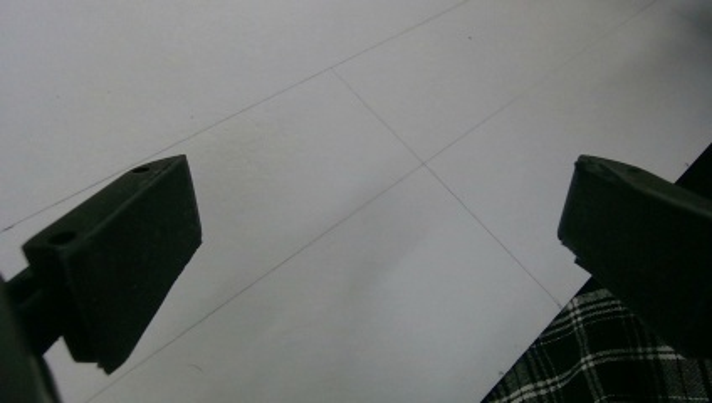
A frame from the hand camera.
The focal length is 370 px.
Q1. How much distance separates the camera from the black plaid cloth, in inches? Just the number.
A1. 7.0

